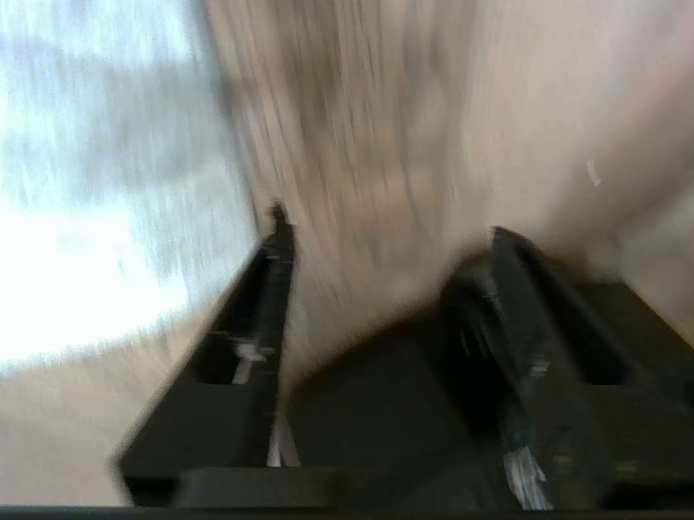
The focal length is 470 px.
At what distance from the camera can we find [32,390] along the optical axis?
372 mm

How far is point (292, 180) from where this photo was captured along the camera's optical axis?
0.298 metres

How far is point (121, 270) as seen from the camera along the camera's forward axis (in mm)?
279

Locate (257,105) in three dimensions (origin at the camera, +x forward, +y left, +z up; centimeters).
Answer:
(24.3, 4.6, 7.9)

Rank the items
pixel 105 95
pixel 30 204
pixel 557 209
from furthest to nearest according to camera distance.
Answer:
pixel 557 209 → pixel 30 204 → pixel 105 95

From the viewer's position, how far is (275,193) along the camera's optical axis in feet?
0.983

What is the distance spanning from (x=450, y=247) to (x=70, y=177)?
33.9cm

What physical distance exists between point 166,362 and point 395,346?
0.729 ft

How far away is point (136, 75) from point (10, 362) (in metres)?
0.241

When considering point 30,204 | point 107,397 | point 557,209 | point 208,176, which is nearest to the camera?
point 30,204

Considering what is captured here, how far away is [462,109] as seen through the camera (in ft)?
1.030

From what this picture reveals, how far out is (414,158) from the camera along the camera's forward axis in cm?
33.5

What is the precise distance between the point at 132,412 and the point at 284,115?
360 mm

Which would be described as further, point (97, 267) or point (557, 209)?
point (557, 209)

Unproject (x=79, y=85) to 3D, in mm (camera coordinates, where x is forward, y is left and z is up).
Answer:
(188, 106, 69)

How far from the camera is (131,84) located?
197 millimetres

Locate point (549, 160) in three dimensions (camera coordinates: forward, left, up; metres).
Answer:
(0.412, -0.179, 0.088)

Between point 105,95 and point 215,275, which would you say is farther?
point 215,275

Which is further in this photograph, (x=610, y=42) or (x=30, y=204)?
(x=610, y=42)

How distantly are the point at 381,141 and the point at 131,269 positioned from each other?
175 mm

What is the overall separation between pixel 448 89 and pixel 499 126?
7.1 cm

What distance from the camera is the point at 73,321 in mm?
300

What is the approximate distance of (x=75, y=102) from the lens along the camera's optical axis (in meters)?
0.193
